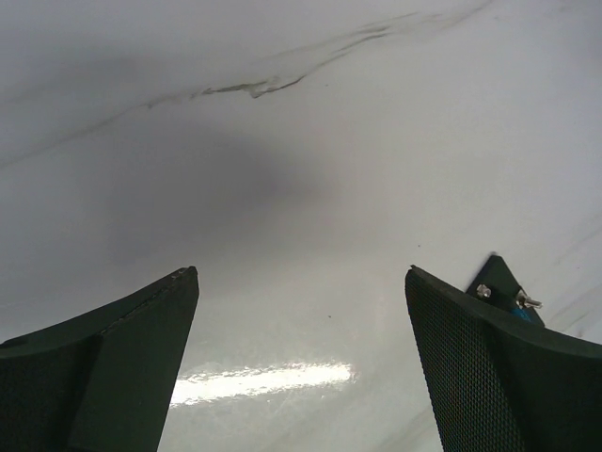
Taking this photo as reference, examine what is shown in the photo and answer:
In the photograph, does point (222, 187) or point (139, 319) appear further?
point (222, 187)

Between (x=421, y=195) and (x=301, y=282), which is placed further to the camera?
(x=421, y=195)

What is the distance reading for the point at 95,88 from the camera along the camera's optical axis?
0.495ft

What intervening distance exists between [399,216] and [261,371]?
0.118 metres

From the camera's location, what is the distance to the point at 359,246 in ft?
0.694

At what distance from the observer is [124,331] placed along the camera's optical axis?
0.098 metres

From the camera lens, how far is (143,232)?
0.162 meters

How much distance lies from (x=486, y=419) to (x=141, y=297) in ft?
0.319

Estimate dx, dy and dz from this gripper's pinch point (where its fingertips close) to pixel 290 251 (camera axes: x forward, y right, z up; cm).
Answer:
(4.3, 0.1, 0.5)

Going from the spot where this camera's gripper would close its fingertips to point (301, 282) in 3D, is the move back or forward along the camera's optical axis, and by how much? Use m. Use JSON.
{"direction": "forward", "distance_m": 0.048}

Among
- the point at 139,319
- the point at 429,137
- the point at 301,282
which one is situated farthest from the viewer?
the point at 429,137

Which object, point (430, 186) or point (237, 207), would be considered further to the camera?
point (430, 186)

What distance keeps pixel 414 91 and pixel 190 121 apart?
135mm

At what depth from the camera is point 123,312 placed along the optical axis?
10.0cm

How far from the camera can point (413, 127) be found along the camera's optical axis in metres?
0.223

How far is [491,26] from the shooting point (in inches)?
9.69

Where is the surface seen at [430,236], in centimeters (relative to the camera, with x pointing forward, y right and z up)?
(23.4, 8.2, -0.6)

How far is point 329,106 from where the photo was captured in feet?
0.648

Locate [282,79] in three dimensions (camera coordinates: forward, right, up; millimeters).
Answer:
(185, -9, 75)

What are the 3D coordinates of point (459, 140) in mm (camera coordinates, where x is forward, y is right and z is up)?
(240, 104, 57)

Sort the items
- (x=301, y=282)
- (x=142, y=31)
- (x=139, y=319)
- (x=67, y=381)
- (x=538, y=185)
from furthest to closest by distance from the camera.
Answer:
(x=538, y=185) > (x=301, y=282) > (x=142, y=31) > (x=139, y=319) > (x=67, y=381)

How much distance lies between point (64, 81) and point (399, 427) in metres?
0.260

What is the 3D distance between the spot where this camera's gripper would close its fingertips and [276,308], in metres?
0.049

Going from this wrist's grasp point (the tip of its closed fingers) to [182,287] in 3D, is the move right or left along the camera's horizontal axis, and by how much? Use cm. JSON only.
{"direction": "left", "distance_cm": 3.8}

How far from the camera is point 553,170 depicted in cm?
28.5

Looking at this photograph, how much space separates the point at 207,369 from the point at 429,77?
0.209 m
